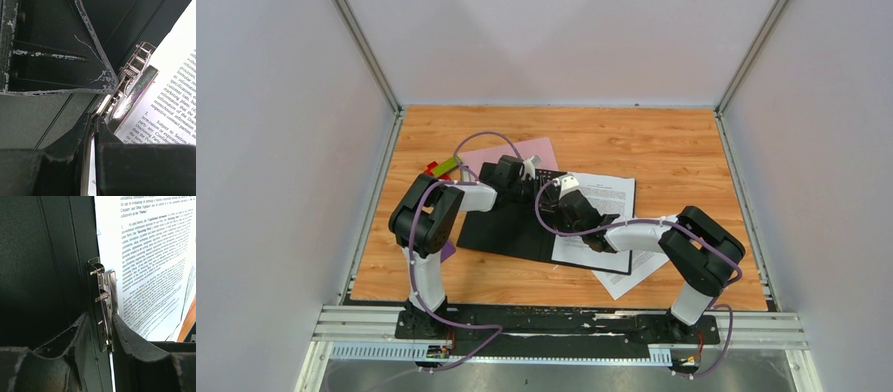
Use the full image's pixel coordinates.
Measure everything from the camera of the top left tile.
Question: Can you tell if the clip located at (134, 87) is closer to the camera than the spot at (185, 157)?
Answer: no

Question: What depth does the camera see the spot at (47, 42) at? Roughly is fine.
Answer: about 0.10 metres

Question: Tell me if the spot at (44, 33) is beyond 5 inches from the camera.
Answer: no

